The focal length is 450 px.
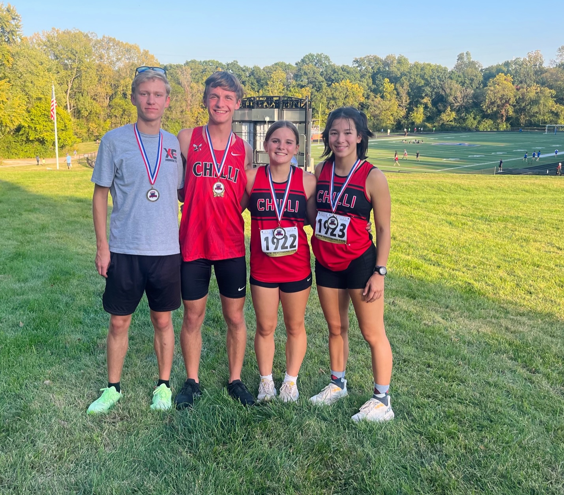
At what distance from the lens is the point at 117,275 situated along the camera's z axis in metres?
2.86

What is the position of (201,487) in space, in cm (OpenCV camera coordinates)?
(-42, 124, 231)

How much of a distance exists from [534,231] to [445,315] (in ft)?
19.6

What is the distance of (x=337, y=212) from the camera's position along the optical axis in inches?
110

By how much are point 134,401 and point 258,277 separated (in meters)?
1.22

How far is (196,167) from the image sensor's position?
2.87 meters

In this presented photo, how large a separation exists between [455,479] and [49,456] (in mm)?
2228

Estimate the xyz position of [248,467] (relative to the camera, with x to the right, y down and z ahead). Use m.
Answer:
(-0.18, 1.20, 2.43)

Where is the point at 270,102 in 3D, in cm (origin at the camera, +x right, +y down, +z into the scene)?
(-55, -682, 2101)

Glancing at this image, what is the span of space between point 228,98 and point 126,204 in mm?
936

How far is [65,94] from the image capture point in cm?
5675

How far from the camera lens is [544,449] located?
2.58 m

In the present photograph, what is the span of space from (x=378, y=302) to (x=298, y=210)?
2.61ft

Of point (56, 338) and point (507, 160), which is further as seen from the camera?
point (507, 160)

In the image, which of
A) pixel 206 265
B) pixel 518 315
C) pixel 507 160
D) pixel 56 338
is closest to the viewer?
pixel 206 265

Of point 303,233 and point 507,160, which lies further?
point 507,160

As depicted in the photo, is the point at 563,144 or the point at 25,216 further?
the point at 563,144

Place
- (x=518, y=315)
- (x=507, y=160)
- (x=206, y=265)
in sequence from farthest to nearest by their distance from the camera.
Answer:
(x=507, y=160)
(x=518, y=315)
(x=206, y=265)

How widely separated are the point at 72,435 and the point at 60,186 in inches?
671

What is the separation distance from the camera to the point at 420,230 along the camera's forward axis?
381 inches

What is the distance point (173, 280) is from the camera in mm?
2927

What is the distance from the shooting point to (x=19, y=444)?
2.62 meters

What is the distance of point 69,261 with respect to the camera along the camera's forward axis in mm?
6832
